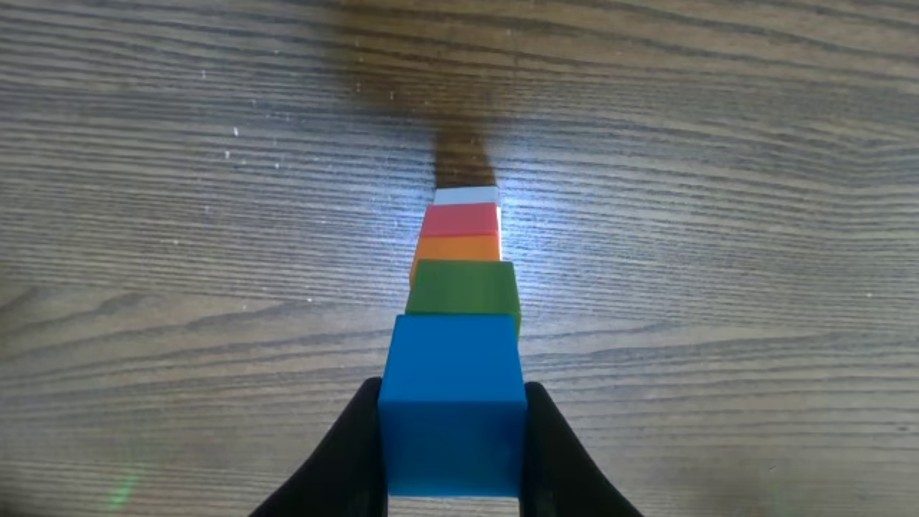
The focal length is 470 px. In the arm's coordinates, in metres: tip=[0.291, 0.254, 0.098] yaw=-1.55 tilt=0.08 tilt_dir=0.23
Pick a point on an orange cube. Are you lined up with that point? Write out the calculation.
Orange cube: pixel (458, 247)
Spot straight below the gripper: (458, 407)
Offset right in the picture ≈ -0.003 m
Offset up in the picture ≈ 0.016 m
Picture right, in the arm's axes = (cos(yaw), sin(yaw)) = (cos(-1.55), sin(-1.55)) = (0.021, -1.000)
Picture up, in the arm's axes = (-sin(yaw), cos(yaw)) = (1.000, 0.021)
Move = offset right · picture right + offset up · picture up = -0.003 · (0.021, -1.000) + 0.016 · (1.000, 0.021) = (0.016, 0.003) m
New position = tip + move = (0.291, 0.254) + (0.016, 0.003) = (0.307, 0.257) m
Distance to move = √(0.016² + 0.003²) = 0.016 m
Lined up (within 0.02 m)? 0.016 < 0.02, so yes
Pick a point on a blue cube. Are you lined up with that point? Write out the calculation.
Blue cube: pixel (453, 381)
Spot straight below the gripper: (458, 407)
Offset right in the picture ≈ -0.002 m
Offset up in the picture ≈ 0.014 m
Picture right, in the arm's axes = (cos(yaw), sin(yaw)) = (cos(-1.55), sin(-1.55)) = (0.021, -1.000)
Picture up, in the arm's axes = (-sin(yaw), cos(yaw)) = (1.000, 0.021)
Move = offset right · picture right + offset up · picture up = -0.002 · (0.021, -1.000) + 0.014 · (1.000, 0.021) = (0.014, 0.002) m
New position = tip + move = (0.291, 0.254) + (0.014, 0.002) = (0.305, 0.256) m
Distance to move = √(0.014² + 0.002²) = 0.014 m
Lined up (within 0.02 m)? 0.014 < 0.02, so yes
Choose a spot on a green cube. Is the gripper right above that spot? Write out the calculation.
Green cube: pixel (463, 293)
Spot straight below the gripper: (458, 407)
Offset right in the picture ≈ -0.001 m
Offset up in the picture ≈ 0.016 m
Picture right, in the arm's axes = (cos(yaw), sin(yaw)) = (cos(-1.55), sin(-1.55)) = (0.021, -1.000)
Picture up, in the arm's axes = (-sin(yaw), cos(yaw)) = (1.000, 0.021)
Move = offset right · picture right + offset up · picture up = -0.001 · (0.021, -1.000) + 0.016 · (1.000, 0.021) = (0.016, 0.001) m
New position = tip + move = (0.291, 0.254) + (0.016, 0.001) = (0.307, 0.255) m
Distance to move = √(0.016² + 0.001²) = 0.016 m
Lined up (within 0.02 m)? 0.016 < 0.02, so yes
